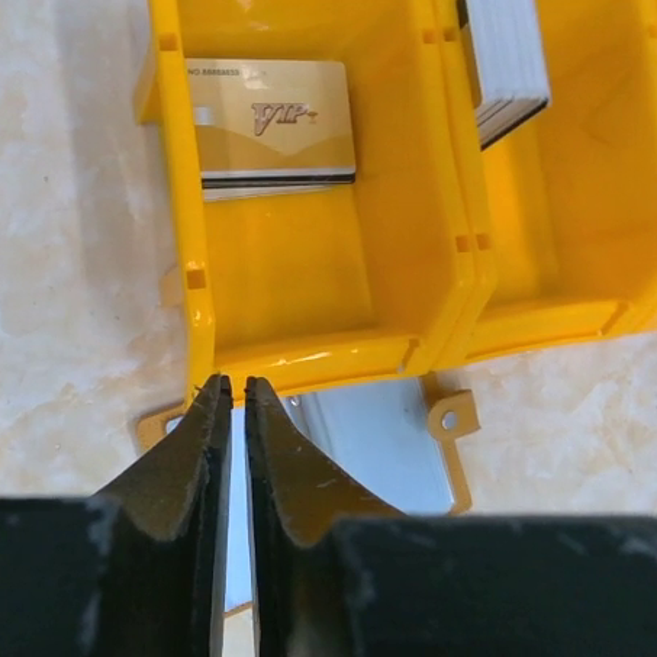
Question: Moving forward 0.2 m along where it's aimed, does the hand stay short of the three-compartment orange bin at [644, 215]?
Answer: no

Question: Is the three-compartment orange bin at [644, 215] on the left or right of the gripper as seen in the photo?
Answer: right

